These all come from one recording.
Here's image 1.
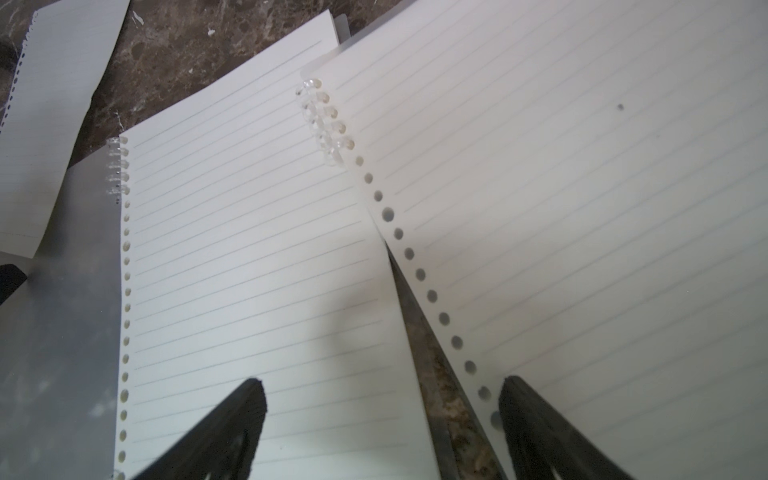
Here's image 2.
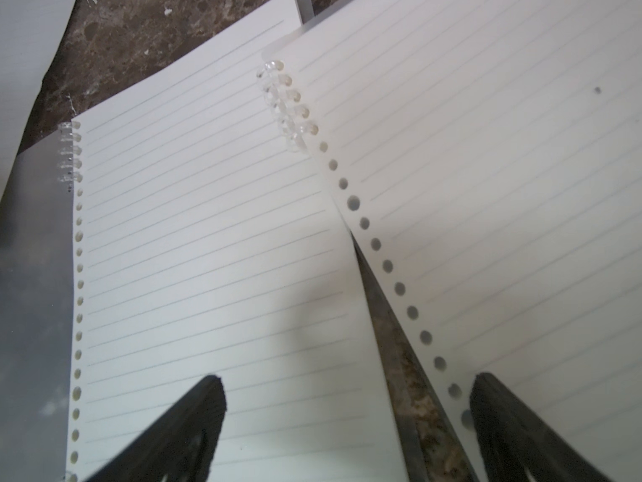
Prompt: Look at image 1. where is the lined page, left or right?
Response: left

